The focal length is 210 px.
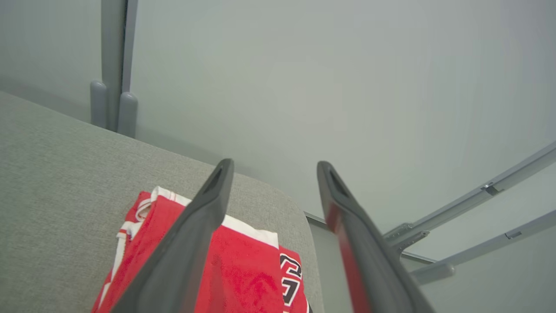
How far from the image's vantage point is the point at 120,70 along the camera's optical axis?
0.473 metres

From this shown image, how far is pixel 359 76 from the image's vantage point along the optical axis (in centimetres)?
48.4

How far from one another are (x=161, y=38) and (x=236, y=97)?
0.189m

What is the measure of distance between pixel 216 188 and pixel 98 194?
0.739ft

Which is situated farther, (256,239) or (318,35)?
(318,35)

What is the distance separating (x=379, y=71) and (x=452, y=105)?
0.232 meters

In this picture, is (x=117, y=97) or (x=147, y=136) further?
(x=147, y=136)

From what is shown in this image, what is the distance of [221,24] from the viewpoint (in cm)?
41.4

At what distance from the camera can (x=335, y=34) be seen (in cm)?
42.8

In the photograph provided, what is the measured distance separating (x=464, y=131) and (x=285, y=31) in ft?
1.845

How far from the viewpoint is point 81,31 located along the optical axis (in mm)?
416

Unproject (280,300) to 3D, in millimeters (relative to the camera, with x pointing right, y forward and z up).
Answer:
(4, 220, -155)

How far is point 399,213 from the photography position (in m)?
0.847

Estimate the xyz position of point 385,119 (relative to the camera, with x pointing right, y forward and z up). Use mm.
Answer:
(288, 560, 87)

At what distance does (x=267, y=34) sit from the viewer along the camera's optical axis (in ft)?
1.402

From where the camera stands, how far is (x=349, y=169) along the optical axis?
2.239 feet

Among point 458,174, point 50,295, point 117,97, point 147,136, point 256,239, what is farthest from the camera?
point 458,174

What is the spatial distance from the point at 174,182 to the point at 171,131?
34.3cm

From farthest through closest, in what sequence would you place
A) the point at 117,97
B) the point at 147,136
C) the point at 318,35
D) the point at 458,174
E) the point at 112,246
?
1. the point at 458,174
2. the point at 147,136
3. the point at 117,97
4. the point at 318,35
5. the point at 112,246

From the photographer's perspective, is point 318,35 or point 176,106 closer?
point 318,35

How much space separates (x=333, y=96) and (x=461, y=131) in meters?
0.394

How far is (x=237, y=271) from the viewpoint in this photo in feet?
0.713

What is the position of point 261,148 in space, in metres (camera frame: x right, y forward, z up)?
(-0.044, 0.622, 0.014)
